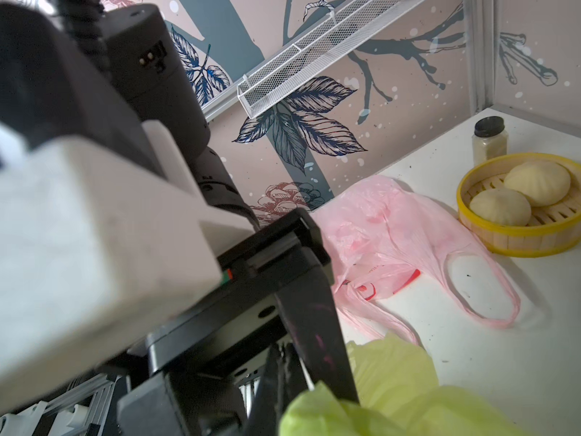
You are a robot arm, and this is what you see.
**The pink bag at <382, 233> is how far from the camera? Answer in inches.**
21.4

**Under 8 inches from the camera, pixel <499, 271>? Write 1 for yes and 0 for no.**
0

**Estimate the distance from the camera to the yellow steamer at <526, 241>. Answer in inches.**
15.1

**Along the viewing direction, how far away is pixel <233, 398>? Answer in inches.**
4.7

**For pixel <301, 64> and pixel <556, 259>, which is farther from the camera?**
pixel <301, 64>

**how far the yellow steamer at <526, 241> from pixel <233, 398>
Answer in inches.**
18.3

**How far away does pixel <370, 279> sit from the point where this was shot? Answer in inches.**
19.0

